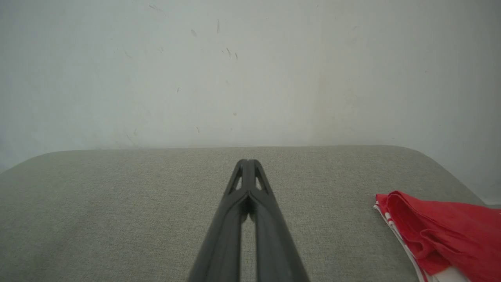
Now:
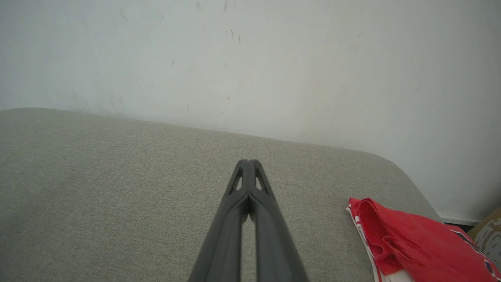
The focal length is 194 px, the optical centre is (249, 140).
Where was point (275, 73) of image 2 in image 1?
[276, 81]
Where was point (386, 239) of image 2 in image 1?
[424, 234]
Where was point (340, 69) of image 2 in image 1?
[341, 65]
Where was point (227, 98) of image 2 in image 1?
[234, 113]
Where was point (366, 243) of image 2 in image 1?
[403, 242]
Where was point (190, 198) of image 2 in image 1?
[206, 216]
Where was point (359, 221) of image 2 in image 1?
[390, 218]
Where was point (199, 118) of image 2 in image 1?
[210, 138]
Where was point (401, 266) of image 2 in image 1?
[448, 262]
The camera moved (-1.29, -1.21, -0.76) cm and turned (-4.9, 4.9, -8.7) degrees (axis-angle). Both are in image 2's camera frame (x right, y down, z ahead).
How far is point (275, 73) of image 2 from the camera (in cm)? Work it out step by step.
In image 1: (276, 81)
Lens distortion: small
Corrected for the turn = (276, 81) rotated by (4.9, -4.9, 8.7) degrees = (270, 67)
Disparity in y = 67 - 73 = -6 px, too small to triangulate
Depth: about 49.1 cm
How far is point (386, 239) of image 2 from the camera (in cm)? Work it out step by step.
In image 1: (424, 234)
Lens distortion: too large to triangulate
Depth: about 21.2 cm
